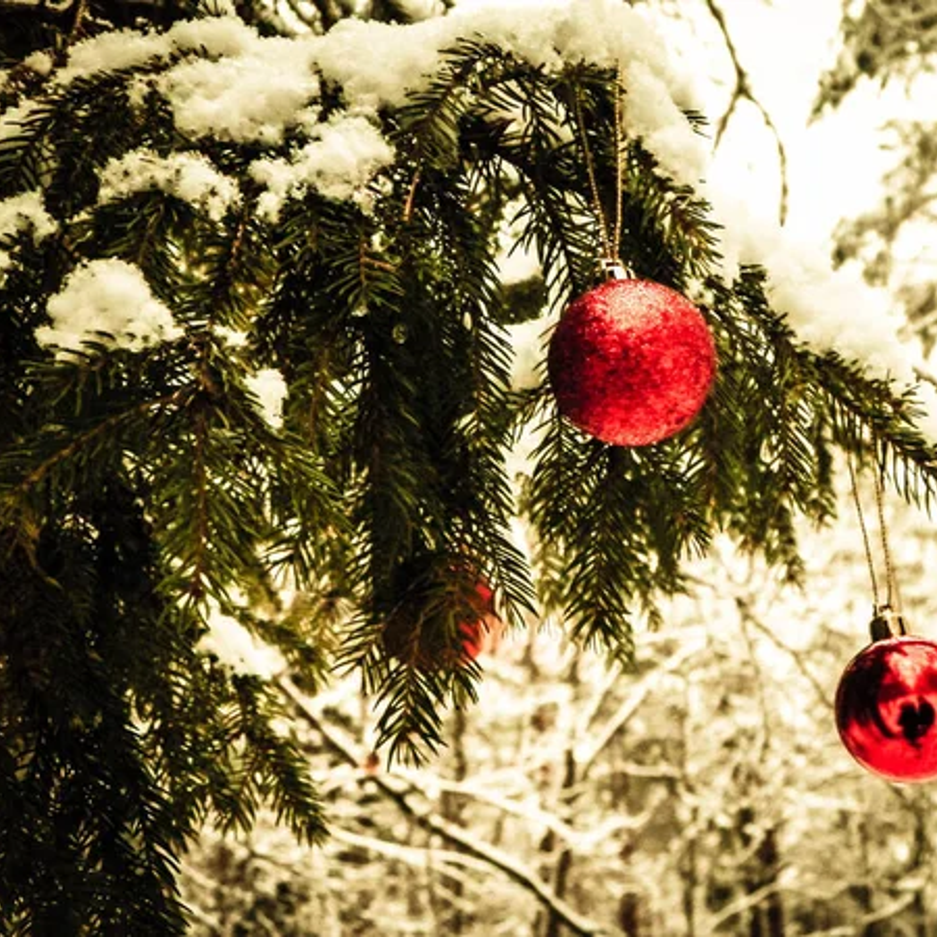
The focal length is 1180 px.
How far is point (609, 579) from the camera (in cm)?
52.6
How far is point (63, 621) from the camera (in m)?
0.491
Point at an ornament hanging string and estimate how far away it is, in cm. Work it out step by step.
Location: (592, 173)
Edges: (611, 261), (617, 63)
Size in the image = sqrt((617 - 611)**2 + (261 - 63)**2) = 198 px
Physical size ~ 8.1 cm
Distance = focal length * physical size / size in the image = 1180 * 8.1 / 198 = 48.3 cm
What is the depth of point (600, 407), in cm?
43.6
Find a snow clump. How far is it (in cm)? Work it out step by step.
Location: (107, 309)
Edges: (48, 309), (171, 313)
Size in the image = sqrt((171 - 48)**2 + (313 - 309)**2) = 123 px
Physical size ~ 4.2 cm
Distance = focal length * physical size / size in the image = 1180 * 4.2 / 123 = 40.3 cm
